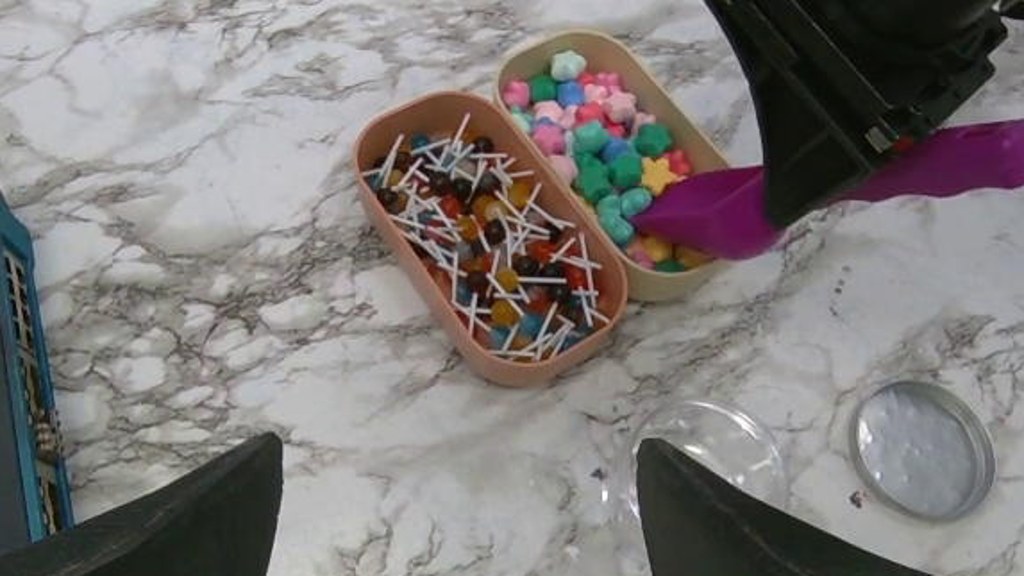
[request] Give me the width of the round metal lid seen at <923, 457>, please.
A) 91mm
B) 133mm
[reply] A) 91mm
